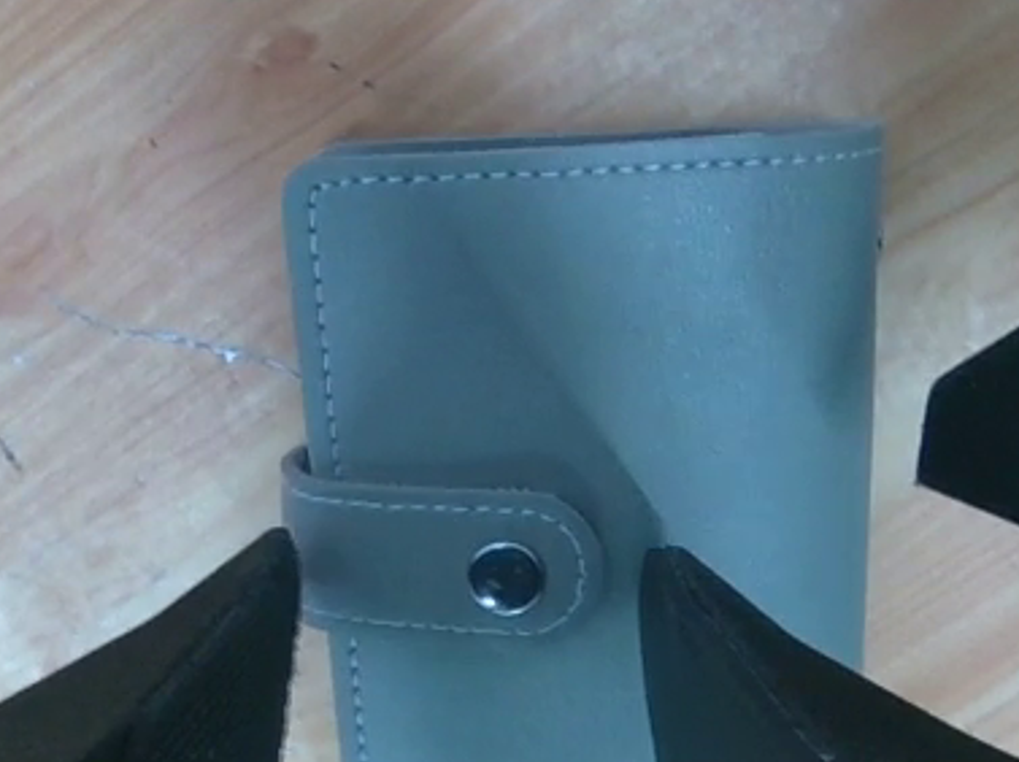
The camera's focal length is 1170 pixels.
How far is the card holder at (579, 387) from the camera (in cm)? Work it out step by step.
Physical size ≈ 7.7 cm
Opposite edges: (285, 508), (868, 508)
Size in the image = 868 − 285 = 583 px
Depth = focal length × physical size ÷ size in the image = 1170 × 7.7 ÷ 583 = 15.5 cm
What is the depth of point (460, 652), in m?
0.154
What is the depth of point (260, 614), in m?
0.124
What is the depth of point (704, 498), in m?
0.148
